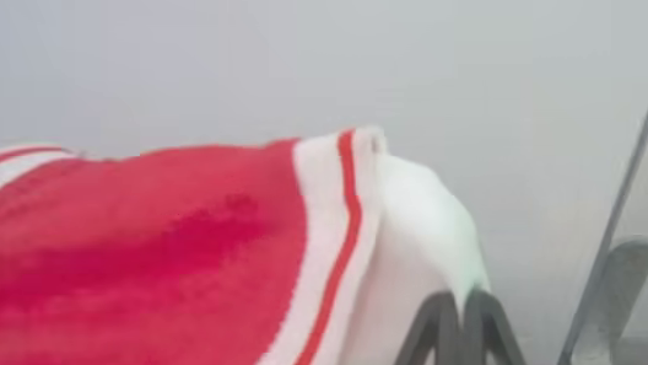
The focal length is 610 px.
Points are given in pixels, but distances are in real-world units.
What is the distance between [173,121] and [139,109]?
1.5 cm

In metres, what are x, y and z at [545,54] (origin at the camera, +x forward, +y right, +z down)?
(0.257, 0.095, -0.056)

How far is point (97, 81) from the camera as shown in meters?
0.30

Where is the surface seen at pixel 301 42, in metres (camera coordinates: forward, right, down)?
(0.271, -0.008, -0.058)

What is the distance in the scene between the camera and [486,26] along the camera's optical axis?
25.4 centimetres

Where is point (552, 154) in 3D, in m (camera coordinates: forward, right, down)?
(0.287, 0.112, -0.015)

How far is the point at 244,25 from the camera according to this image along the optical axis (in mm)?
270

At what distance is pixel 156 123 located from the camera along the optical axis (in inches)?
12.07

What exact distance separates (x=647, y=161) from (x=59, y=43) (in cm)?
27.4

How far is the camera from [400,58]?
0.879ft

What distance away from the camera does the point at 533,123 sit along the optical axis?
278 mm

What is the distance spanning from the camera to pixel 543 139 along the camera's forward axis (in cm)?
28.2

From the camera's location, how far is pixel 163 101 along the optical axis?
0.30m

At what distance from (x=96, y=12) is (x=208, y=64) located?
0.148 feet

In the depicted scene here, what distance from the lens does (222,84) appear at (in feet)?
0.95
